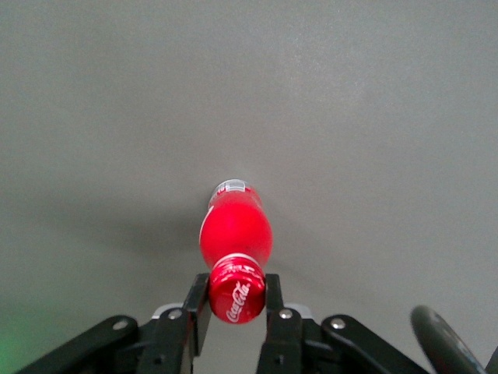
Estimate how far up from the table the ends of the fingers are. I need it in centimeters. 16.1 cm
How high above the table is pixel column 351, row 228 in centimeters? 0.0 cm
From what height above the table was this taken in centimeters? 30.5 cm
